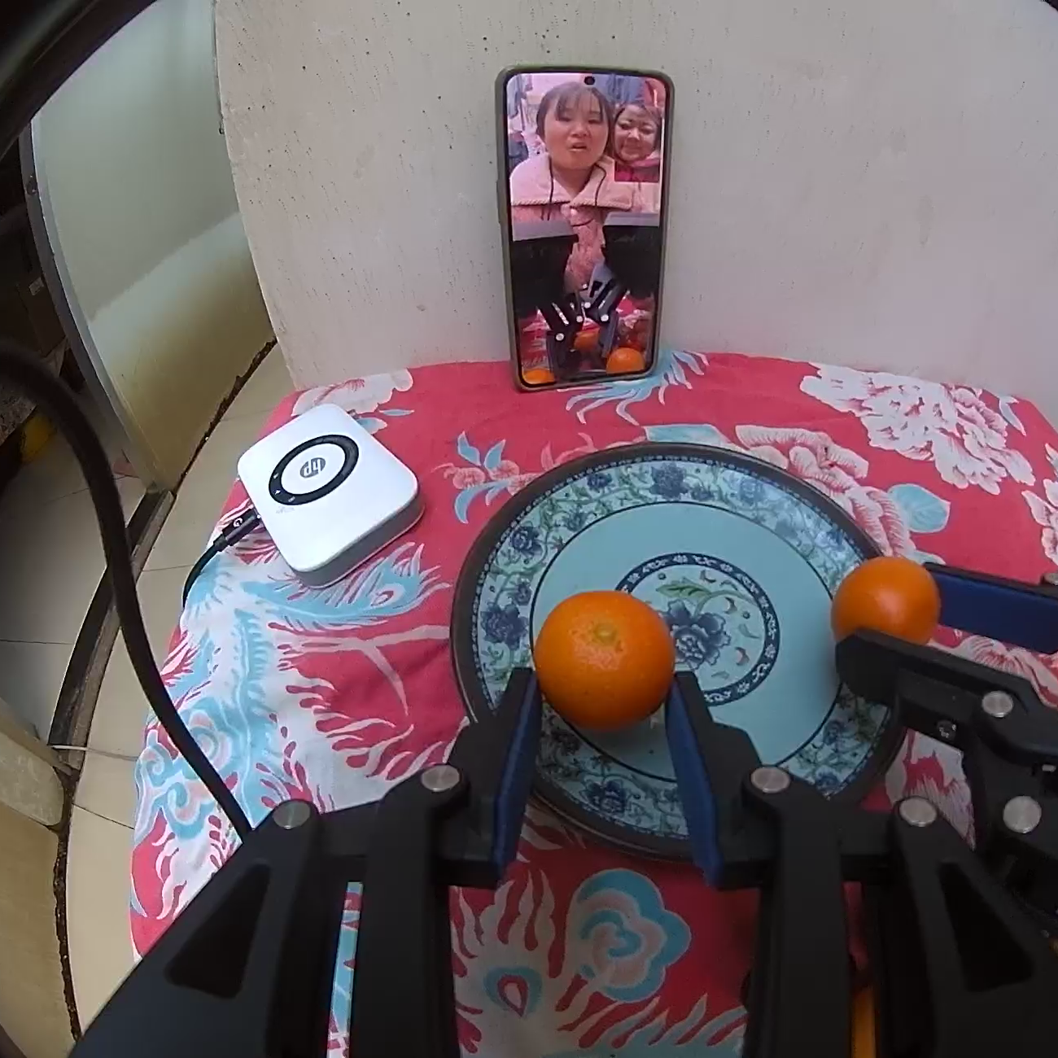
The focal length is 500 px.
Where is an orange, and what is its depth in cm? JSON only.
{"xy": [604, 660], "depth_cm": 10.6}
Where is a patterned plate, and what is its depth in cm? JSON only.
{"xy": [490, 603], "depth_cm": 15.2}
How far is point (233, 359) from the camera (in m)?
1.239
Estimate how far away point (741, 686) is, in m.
0.143
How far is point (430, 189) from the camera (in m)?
0.175
